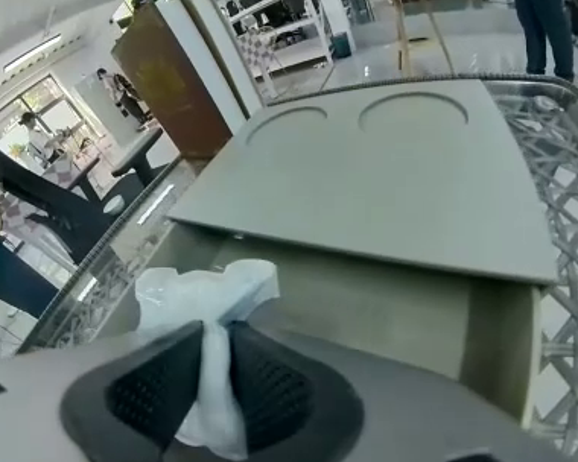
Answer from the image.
Question: What's the depth to the flat grey-beige cardboard box at (393, 193), in m?
Answer: 0.121

Question: does the camera sit more than 0.08 m from the surface at (195, 221)
(yes/no)
Answer: yes

Question: How far from the camera would you say the surface at (35, 108) is, in m?
Answer: 2.481

Question: Relative to the surface at (198, 61), how far back does the surface at (63, 75) sit, in m?
Answer: 2.413

Question: Which is further off, the surface at (117, 140) or the surface at (412, 237)?
Answer: surface at (117, 140)

Question: How far is the surface at (393, 222) from me, looking through this camera, in m?
Answer: 0.111

Question: From the surface at (393, 222), how far is the flat grey-beige cardboard box at (393, 193), in m?
Answer: 0.019

